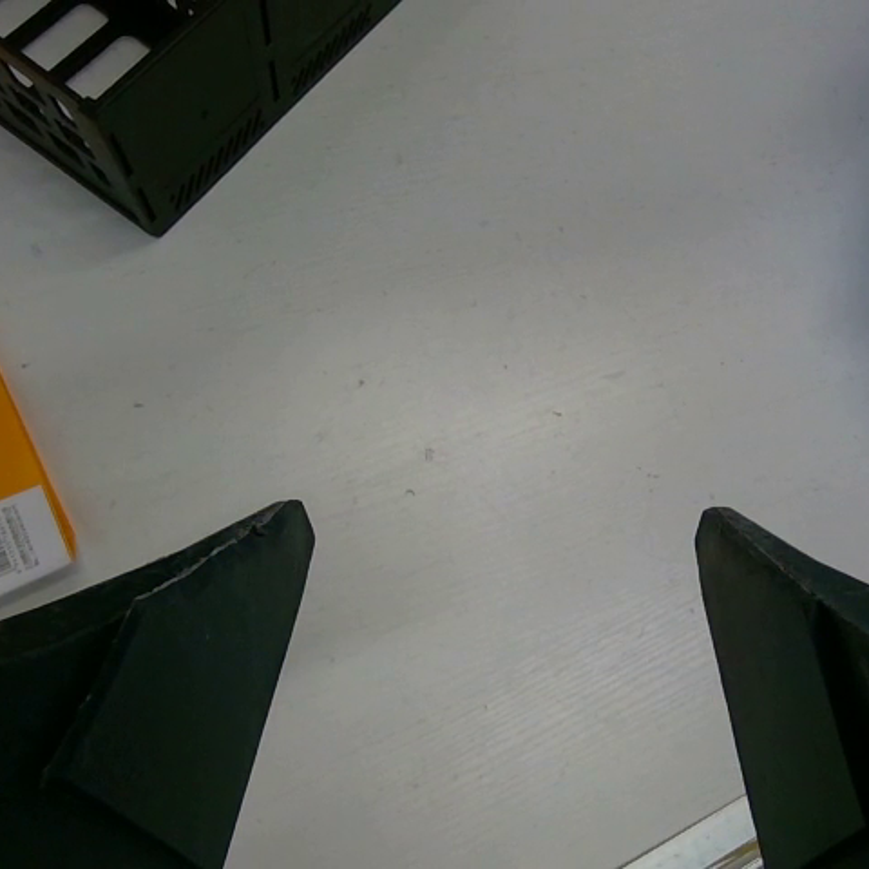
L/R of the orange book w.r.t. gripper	Left
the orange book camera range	27 centimeters
